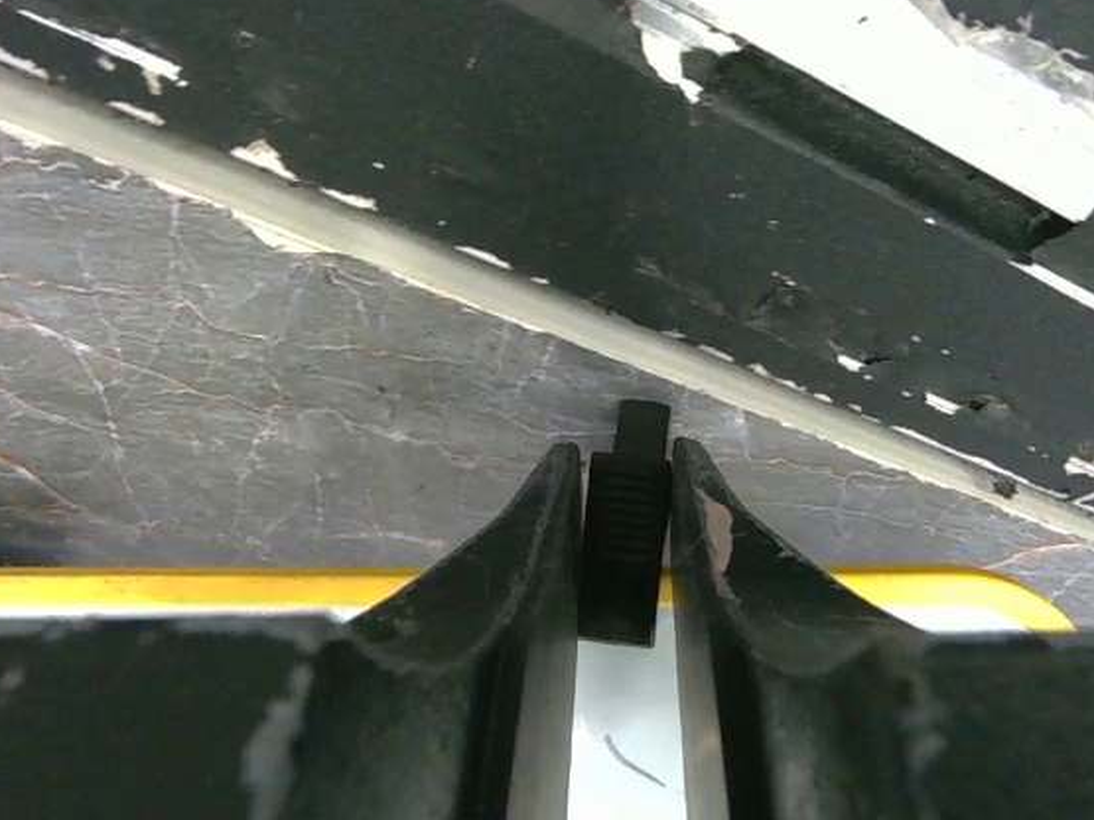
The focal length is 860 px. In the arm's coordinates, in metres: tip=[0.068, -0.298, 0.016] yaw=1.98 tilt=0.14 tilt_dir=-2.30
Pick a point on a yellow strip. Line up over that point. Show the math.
Yellow strip: at (0, 584)
Spot straight below the gripper: (626, 456)
Offset right in the picture: about -0.109 m
Offset up in the picture: about -0.015 m
Picture right, in the arm's axes = (cos(yaw), sin(yaw)) = (cos(1.98), sin(1.98)) = (-0.398, 0.917)
Picture up, in the arm's axes = (-sin(yaw), cos(yaw)) = (-0.917, -0.398)
Move = offset right * picture right + offset up * picture up = -0.109 * (-0.398, 0.917) + (-0.015) * (-0.917, -0.398) = (0.057, -0.094) m
New position = tip + move = (0.068, -0.298) + (0.057, -0.094) = (0.125, -0.392) m
Distance to move = sqrt(0.057^2 + (-0.094)^2) = 0.110 m
Already lined up (within 0.02 m)? 0.110 >= 0.02, so no
